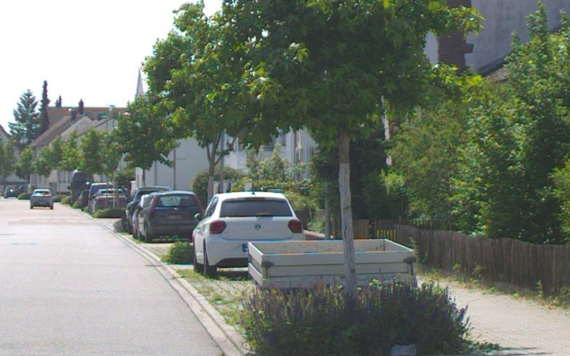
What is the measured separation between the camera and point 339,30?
70.7 ft

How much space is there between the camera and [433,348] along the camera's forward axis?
20.9m

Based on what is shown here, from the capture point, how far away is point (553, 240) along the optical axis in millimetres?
32509

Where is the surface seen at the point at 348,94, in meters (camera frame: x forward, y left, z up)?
(21.29, -0.60, 0.78)

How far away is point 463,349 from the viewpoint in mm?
21148

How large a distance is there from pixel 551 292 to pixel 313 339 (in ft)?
31.8

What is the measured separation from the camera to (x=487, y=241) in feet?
114

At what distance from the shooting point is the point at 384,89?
847 inches

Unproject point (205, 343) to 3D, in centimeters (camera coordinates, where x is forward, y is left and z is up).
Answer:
(2421, 85, -176)

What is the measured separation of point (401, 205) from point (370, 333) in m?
28.1

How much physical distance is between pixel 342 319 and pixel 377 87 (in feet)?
7.48

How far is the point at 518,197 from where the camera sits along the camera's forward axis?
32902 millimetres

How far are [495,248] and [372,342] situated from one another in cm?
1329

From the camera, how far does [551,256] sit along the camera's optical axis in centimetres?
2995

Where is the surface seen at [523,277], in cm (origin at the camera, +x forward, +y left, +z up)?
(3183, -334, -139)

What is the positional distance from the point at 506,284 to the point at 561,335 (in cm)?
896

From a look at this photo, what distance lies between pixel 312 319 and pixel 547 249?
1273 cm

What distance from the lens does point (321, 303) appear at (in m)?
23.8
